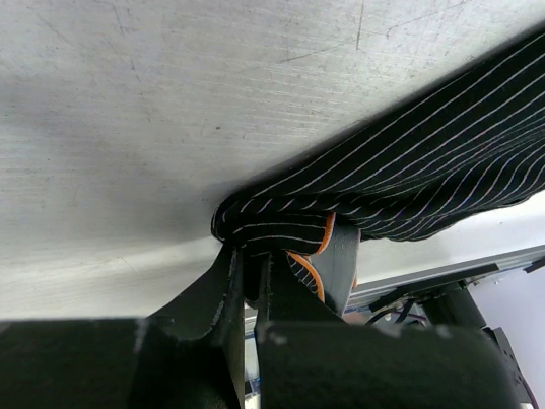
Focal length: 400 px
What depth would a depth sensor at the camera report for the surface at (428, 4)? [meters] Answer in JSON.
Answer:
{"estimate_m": 0.089}
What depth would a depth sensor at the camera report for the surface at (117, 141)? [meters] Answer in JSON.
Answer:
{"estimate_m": 0.095}
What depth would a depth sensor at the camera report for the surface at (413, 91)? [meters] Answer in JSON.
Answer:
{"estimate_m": 0.117}
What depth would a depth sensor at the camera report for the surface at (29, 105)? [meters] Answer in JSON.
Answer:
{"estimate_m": 0.078}
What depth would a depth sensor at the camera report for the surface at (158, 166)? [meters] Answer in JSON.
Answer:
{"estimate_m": 0.109}
